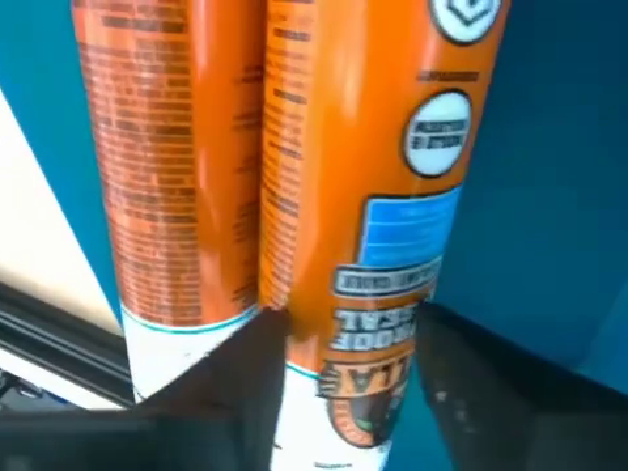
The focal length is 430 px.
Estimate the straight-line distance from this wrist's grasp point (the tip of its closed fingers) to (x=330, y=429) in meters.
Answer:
0.031

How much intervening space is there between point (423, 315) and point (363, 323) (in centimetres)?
1.4

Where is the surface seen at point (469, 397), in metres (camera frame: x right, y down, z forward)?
(0.028, 0.029, 0.076)

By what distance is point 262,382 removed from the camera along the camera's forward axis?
7.3 centimetres

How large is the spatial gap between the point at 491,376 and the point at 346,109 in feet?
0.171

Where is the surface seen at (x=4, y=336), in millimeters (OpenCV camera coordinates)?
(-261, 86, 349)

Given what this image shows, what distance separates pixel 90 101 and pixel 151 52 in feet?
0.069

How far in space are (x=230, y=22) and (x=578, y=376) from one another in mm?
88

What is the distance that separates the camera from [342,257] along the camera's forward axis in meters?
0.091

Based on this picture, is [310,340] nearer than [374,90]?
No

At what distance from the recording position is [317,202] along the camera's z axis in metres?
0.087

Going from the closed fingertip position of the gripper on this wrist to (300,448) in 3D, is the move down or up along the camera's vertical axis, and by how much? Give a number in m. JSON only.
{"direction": "down", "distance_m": 0.038}

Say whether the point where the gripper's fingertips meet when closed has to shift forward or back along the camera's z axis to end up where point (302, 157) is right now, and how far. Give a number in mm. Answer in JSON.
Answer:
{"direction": "back", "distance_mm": 24}

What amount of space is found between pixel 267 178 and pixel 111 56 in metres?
0.040

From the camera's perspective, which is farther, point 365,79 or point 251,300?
point 251,300

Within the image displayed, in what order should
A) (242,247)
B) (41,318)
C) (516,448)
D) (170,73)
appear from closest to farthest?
(516,448)
(170,73)
(242,247)
(41,318)

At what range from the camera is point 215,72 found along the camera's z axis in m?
0.088

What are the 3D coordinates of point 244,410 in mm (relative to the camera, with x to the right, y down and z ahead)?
(-10, 26, 62)

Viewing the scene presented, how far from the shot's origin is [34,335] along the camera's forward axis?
0.329 meters

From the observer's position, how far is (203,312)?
0.112 m

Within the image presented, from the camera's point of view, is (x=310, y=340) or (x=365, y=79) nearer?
(x=365, y=79)

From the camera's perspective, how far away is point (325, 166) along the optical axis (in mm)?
83

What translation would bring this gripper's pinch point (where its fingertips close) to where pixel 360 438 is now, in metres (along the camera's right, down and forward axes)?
(0.004, 0.035, 0.005)

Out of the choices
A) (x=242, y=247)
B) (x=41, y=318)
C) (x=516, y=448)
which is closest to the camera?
(x=516, y=448)

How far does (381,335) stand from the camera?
0.100 m

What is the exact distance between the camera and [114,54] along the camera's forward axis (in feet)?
0.279

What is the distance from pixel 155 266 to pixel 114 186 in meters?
0.022
